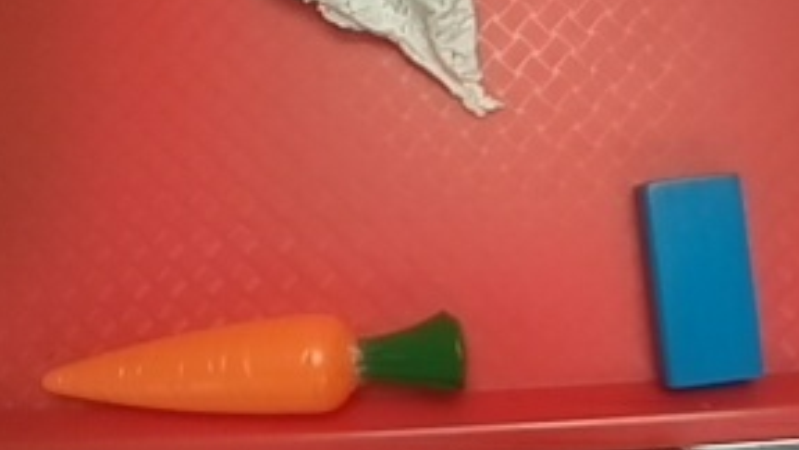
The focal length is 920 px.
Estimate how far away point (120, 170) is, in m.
0.278
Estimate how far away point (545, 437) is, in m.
0.263
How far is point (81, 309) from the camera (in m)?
0.275
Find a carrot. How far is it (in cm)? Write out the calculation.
Position in the image: (298, 362)
Edges: (73, 363), (464, 363)
Apparent size = 464 − 73 = 391 px
True size ≈ 11.6 cm
Distance from the camera = focal length × true size ÷ apparent size = 920 × 11.6 ÷ 391 = 27.3 cm
